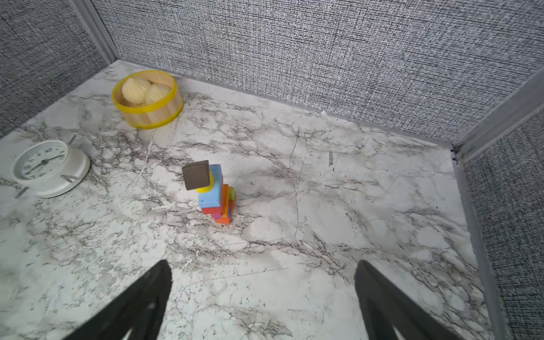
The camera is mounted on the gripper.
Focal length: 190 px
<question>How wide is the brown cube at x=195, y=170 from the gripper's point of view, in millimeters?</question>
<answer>31 mm</answer>
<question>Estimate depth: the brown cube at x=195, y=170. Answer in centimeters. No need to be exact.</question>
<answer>24 cm</answer>
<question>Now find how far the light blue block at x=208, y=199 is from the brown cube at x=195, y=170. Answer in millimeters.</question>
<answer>49 mm</answer>
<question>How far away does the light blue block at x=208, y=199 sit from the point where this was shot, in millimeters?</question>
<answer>265 mm</answer>
